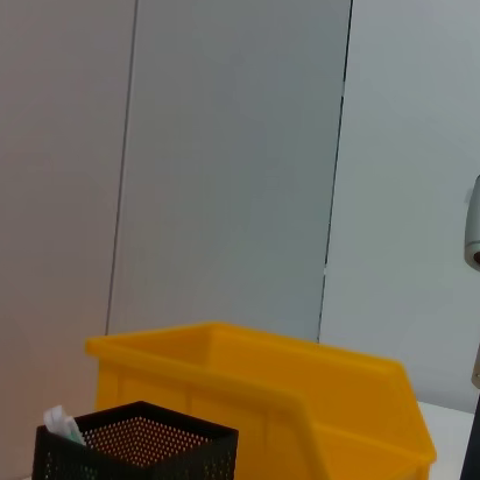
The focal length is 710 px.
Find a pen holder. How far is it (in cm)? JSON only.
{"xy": [146, 451], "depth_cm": 39.9}
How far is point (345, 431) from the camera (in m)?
0.54
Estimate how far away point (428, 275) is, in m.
0.93
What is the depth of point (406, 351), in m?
0.94
